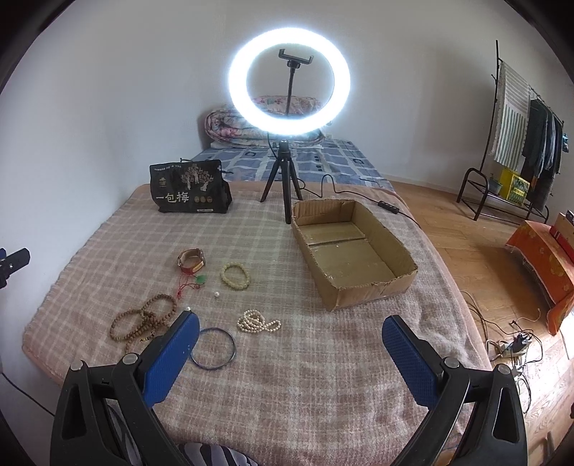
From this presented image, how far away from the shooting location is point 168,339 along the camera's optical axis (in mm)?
78

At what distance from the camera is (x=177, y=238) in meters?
0.48

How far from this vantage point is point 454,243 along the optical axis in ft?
3.50

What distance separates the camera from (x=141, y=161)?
2.247 feet

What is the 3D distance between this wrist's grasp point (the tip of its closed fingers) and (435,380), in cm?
9.1

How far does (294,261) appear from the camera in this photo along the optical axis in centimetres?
42.9

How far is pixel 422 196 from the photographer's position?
62.01 inches

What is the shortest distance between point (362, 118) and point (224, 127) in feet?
3.57

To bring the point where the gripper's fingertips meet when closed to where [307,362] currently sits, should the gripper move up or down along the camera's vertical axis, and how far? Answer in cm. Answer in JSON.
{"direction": "down", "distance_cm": 11.8}

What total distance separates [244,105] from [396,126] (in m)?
1.63

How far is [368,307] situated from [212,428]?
298 mm

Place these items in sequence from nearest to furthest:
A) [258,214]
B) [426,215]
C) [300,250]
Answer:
1. [300,250]
2. [258,214]
3. [426,215]

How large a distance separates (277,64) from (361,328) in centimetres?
176.2

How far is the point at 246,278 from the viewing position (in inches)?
15.43

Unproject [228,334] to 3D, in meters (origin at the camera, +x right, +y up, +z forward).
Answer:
(-0.088, -0.127, 0.301)

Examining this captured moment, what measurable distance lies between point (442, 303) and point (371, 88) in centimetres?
171.5

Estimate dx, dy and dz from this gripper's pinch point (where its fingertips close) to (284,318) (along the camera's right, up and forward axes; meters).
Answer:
(-0.008, -0.070, 0.200)

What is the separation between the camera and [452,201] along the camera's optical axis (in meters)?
1.57

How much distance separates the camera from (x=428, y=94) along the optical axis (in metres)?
1.22

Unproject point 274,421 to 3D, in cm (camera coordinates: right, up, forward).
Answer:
(-1.7, -20.6, 20.5)

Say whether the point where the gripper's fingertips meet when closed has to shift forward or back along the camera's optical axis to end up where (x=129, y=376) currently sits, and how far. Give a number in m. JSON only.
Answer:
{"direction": "back", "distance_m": 0.077}

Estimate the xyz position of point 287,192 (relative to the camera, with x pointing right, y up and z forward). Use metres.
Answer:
(-0.001, 0.141, 0.533)

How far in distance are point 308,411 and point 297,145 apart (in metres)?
1.30

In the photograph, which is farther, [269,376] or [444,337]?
[444,337]

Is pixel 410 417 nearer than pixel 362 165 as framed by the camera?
Yes

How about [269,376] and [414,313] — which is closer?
[269,376]

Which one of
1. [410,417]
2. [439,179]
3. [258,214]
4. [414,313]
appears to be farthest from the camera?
[439,179]
